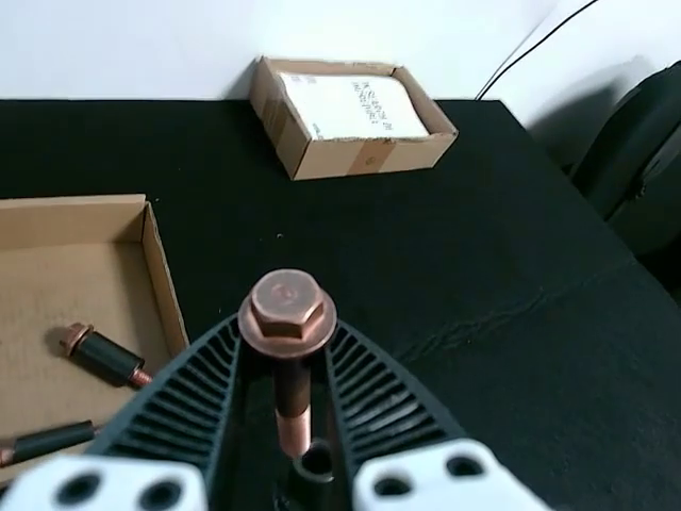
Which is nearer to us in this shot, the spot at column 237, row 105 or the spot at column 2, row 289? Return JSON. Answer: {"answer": "spot at column 2, row 289"}
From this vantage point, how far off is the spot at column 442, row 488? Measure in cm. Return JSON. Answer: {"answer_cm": 7}
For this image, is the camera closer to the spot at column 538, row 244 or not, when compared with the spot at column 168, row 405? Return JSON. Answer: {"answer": false}
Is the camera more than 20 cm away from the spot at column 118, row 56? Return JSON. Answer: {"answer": true}
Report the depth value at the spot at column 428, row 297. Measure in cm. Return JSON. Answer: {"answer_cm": 47}
